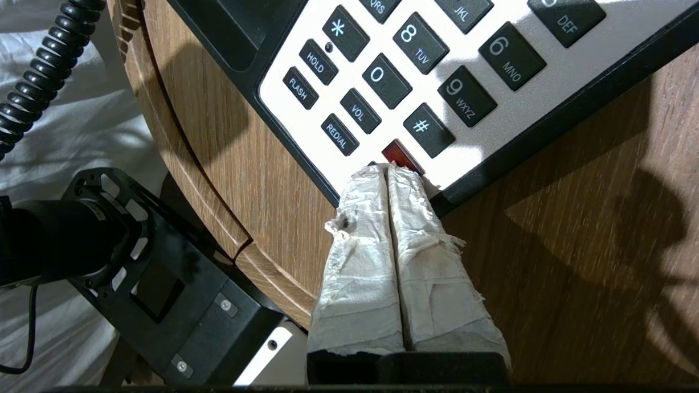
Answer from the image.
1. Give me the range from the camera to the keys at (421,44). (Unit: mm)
105 mm.
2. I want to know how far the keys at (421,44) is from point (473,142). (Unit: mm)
32 mm.
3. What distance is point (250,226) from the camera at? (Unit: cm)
21.0 cm.
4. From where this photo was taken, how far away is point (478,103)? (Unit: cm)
10.2 cm.
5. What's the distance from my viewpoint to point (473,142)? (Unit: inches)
4.2 in.
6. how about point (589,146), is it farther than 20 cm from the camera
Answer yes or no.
No.
